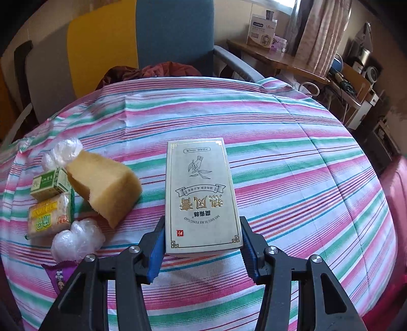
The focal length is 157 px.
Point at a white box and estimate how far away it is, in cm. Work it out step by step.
Position in the image: (200, 196)
Opposite edges: (165, 199), (234, 192)
Size in pixels = sqrt((234 - 165)**2 + (199 - 192)**2) = 69 px
True size ~ 5.4 cm
Distance = focal length * true size / size in pixels = 157 * 5.4 / 69 = 12.3 cm
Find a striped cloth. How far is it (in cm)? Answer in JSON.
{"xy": [305, 166], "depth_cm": 21.4}
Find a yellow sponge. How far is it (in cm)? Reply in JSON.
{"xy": [104, 185], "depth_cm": 12.2}
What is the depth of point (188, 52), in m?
0.58
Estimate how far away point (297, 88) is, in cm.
63.4
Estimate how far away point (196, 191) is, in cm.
11.8
